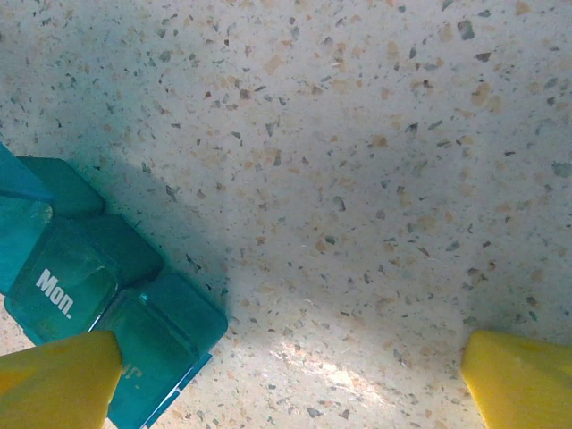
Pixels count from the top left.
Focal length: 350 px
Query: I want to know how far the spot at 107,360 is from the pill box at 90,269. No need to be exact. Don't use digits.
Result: Twenty-five millimetres.
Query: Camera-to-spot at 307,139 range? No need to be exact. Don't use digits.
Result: Ninety-seven millimetres.
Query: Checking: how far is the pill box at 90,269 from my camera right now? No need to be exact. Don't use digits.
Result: Ninety-six millimetres.
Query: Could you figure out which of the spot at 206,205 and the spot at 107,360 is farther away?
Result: The spot at 206,205.
